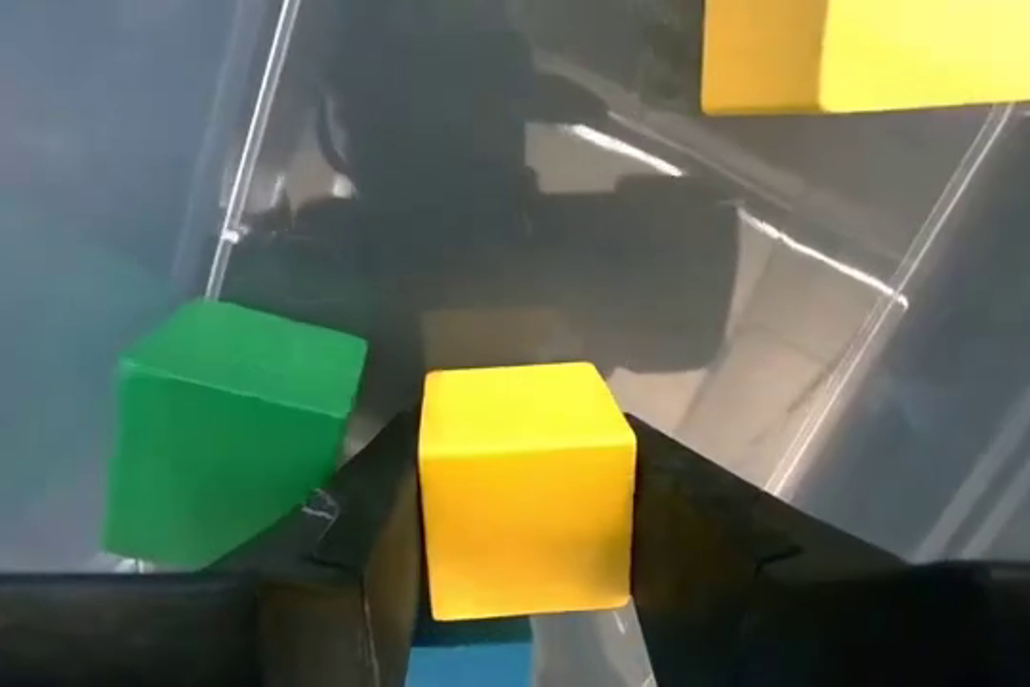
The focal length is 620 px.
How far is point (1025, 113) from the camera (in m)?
0.121
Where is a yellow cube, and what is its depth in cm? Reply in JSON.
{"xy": [920, 48], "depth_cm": 7.5}
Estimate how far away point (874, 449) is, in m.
0.141
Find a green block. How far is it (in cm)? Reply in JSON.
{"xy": [237, 390], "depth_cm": 8.1}
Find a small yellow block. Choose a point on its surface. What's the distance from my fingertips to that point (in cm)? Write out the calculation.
Where the fingertips would meet: pixel (530, 445), depth: about 10.9 cm
Small yellow block: pixel (525, 439), depth: about 8.5 cm
Forward = object depth - fingertip depth = 8.5 - 10.9 = -2.4 cm
Right of the fingertips: about -0.3 cm
Down from the fingertips: about -0.5 cm
Total distance = sqrt(forward^2 + right^2 + down^2) = sqrt((-2.4)^2 + (-0.3)^2 + (-0.5)^2) = 2.5 cm
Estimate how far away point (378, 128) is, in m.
0.105
